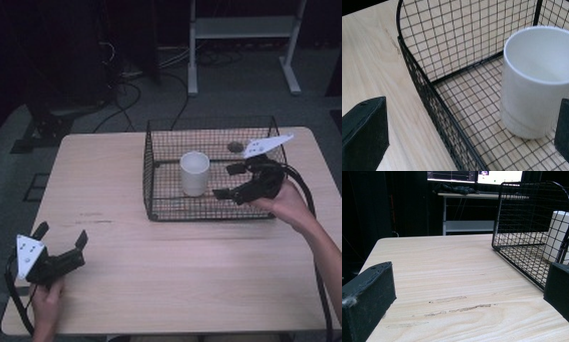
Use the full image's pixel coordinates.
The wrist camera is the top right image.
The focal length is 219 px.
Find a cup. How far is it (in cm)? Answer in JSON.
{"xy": [539, 82], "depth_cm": 16.6}
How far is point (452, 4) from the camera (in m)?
0.47
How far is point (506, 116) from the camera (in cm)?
23.6
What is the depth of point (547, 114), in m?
0.20
